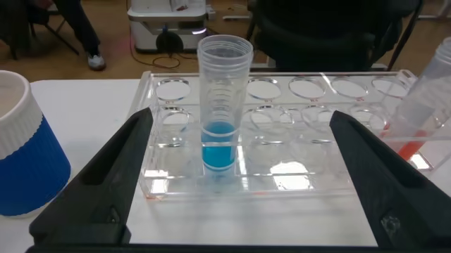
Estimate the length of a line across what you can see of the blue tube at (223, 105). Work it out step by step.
True span ≈ 2.6 cm
Edges: (199, 105), (242, 105)
Apparent span = 242 − 199 = 43 px
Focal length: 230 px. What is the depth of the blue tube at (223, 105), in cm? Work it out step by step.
Distance from the camera = focal length × true span ÷ apparent span = 230 × 2.6 ÷ 43 = 13.9 cm
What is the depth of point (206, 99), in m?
0.13
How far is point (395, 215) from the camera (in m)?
0.08
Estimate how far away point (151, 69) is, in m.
1.62
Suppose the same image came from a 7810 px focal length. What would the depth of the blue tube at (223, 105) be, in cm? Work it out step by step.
Distance from the camera = focal length × true span ÷ apparent span = 7810 × 2.6 ÷ 43 = 472.2 cm
